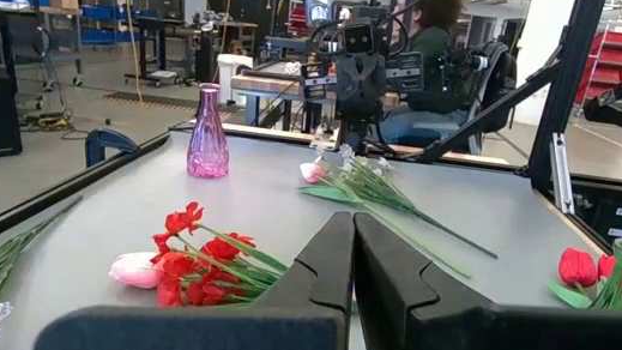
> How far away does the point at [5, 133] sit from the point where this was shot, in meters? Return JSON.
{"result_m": 2.81}
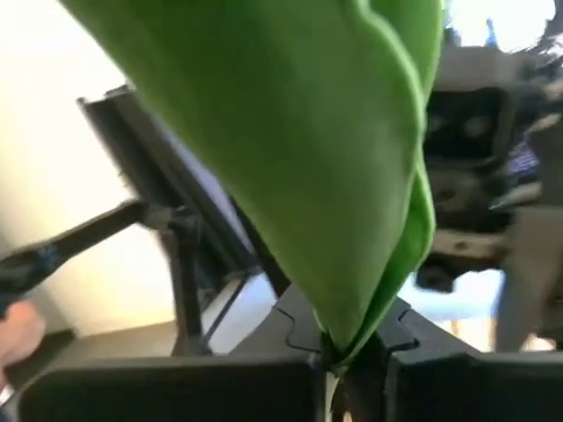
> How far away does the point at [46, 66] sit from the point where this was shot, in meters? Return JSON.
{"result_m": 2.74}
